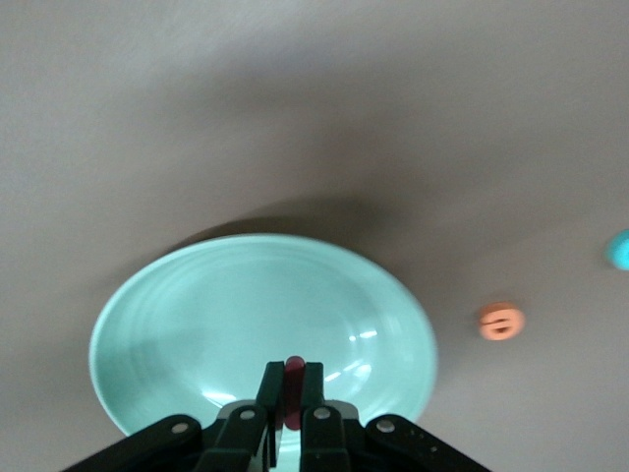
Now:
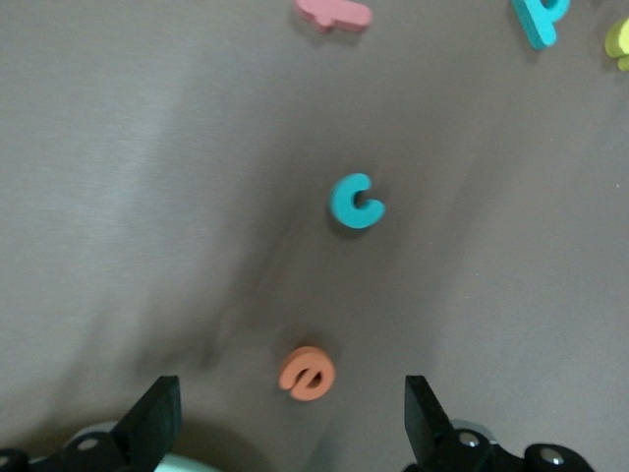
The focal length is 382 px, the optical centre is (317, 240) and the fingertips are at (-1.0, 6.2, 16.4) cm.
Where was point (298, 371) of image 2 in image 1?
[495, 320]
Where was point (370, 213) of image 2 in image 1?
out of view
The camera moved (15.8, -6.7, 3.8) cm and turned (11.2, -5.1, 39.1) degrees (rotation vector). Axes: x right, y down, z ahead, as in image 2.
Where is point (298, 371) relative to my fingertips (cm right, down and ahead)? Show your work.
Same point in image 1: (495, 320)
Lens distortion: small
Without the rotation = (495, 320) rotated by (-11.2, 5.1, -39.1) degrees = (579, 246)
Parallax in x = 579 − 298 = 281 px
Pixels from centre = 579 − 317 = 262 px
Depth = (focal length × move right − pixels from centre × move ahead) / parallax = (382 × 15.8 − 262 × 3.8) / 281 = (6035.6 − 995.6) / 281 = 5040 / 281 = 17.9 cm
Right of the camera = (x − centre x) × depth / focal length = (298 − 317) × 17.9 / 382 = -0.9 cm
Down from the camera = (y − centre y) × depth / focal length = (371 − 240) × 17.9 / 382 = 6.1 cm
Offset = (right, down, depth) − fingertips = (-0.9, 6.1, 17.9) − (-1.0, 6.2, 16.4) = (0.1, -0.1, 1.5) cm
Is that point where the fingertips would close? maybe
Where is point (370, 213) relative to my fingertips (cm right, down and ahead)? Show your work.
Same point in image 1: out of view, so can't triangulate
Depth by eye ≈ 17.7 cm
Right of the camera = (x − centre x) × depth / focal length = (370 − 317) × 17.7 / 382 = 2.5 cm
Down from the camera = (y − centre y) × depth / focal length = (213 − 240) × 17.7 / 382 = -1.3 cm
Offset = (right, down, depth) − fingertips = (2.5, -1.3, 17.7) − (-1.0, 6.2, 16.4) = (3.5, -7.5, 1.3) cm
Is that point where the fingertips would close? no
